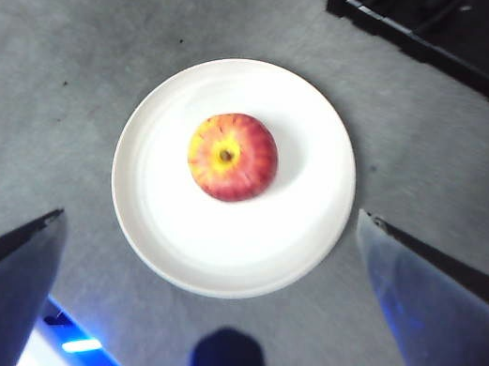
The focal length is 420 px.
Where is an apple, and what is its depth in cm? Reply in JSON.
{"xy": [232, 150], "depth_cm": 31.4}
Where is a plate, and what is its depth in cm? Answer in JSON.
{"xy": [213, 248], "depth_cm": 34.8}
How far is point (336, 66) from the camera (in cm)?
38.9
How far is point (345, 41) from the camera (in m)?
0.394
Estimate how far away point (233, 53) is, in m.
0.408
